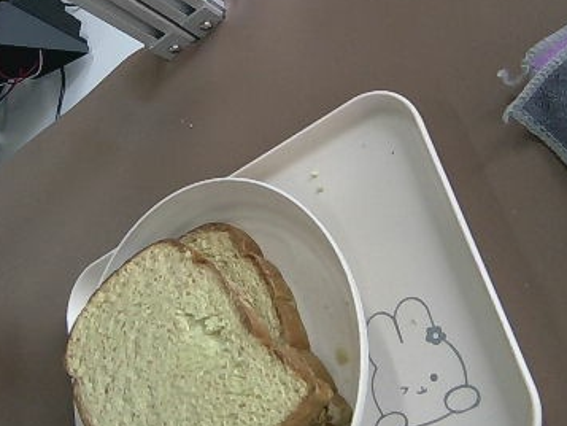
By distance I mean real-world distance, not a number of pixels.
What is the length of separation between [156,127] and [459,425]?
1.037ft

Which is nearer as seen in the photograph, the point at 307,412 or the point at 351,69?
the point at 307,412

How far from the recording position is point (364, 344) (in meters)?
0.38

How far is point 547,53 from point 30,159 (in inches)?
18.28

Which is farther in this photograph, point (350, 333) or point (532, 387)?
point (350, 333)

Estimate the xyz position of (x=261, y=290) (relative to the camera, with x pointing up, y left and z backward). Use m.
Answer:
(-0.043, 0.013, -0.419)

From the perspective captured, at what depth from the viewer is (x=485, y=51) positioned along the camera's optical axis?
0.41 m

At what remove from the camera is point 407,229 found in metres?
0.41

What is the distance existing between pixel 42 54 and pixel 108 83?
0.792ft

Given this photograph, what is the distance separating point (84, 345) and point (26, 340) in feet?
0.58

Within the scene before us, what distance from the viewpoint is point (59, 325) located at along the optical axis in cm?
57.6

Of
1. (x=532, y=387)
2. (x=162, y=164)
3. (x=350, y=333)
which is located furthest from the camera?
(x=162, y=164)

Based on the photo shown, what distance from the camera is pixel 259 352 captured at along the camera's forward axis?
0.39 metres

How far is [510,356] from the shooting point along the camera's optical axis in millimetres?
357

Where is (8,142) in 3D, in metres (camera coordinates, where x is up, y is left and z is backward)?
(0.087, 0.342, -0.893)

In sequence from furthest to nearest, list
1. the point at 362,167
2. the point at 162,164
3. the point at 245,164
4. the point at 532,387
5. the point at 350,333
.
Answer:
the point at 162,164 → the point at 245,164 → the point at 362,167 → the point at 350,333 → the point at 532,387

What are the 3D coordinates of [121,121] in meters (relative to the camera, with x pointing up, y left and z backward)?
(0.075, 0.133, -0.592)

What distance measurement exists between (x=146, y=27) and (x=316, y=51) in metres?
0.14

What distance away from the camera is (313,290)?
42.7 centimetres

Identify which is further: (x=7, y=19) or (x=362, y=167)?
(x=7, y=19)

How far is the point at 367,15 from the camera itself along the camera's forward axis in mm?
467

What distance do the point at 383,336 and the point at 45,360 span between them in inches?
11.77

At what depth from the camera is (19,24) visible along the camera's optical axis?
29.92 inches
